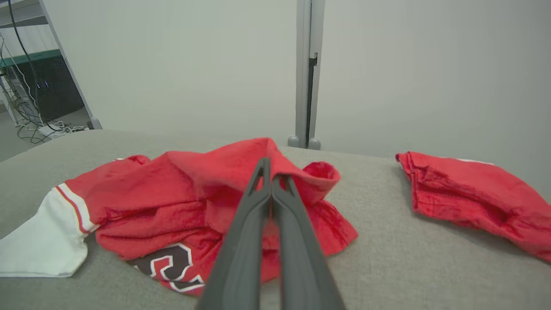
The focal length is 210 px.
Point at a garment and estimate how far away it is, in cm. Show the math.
Location: (156, 205)
Endpoints: (165, 153), (183, 292)
Apparent size = sqrt((183 - 165)^2 + (292 - 153)^2) = 140 px
Actual size ≈ 13.4 cm
Distance from the camera = focal length * actual size / apparent size = 210 * 13.4 / 140 = 20.1 cm
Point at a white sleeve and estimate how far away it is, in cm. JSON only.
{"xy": [43, 249], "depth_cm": 22.0}
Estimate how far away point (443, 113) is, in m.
0.530
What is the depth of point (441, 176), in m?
0.231
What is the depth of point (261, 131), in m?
0.727
